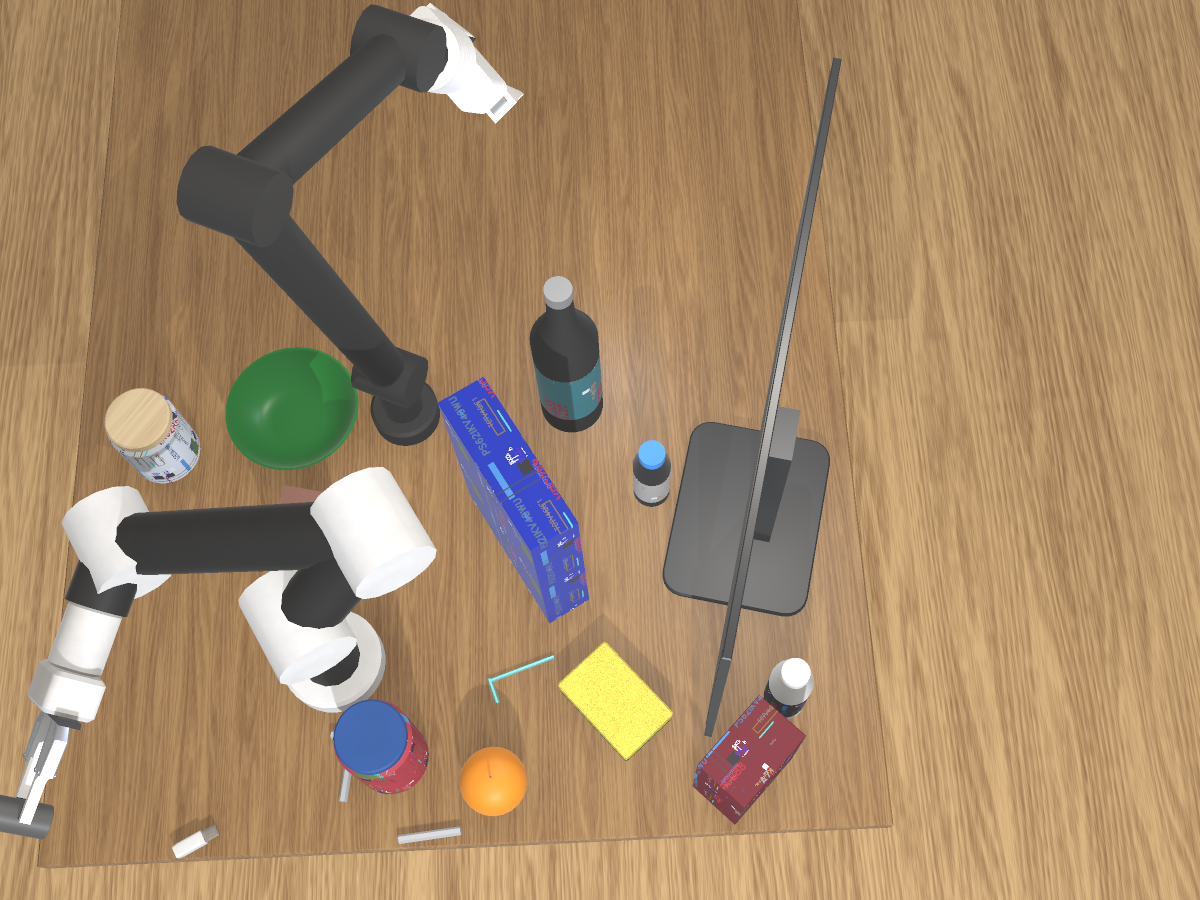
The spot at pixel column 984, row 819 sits 2.39 m from the camera.
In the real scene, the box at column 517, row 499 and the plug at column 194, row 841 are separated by 0.55 m, point to point.
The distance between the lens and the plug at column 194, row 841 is 1.53 m.
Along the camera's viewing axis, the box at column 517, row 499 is 1.37 m out.
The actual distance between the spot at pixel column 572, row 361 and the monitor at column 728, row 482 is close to 0.27 m.
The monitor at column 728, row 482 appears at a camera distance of 1.66 m.
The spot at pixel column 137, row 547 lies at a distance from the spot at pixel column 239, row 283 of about 0.47 m.
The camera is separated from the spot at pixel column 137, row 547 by 1.44 m.
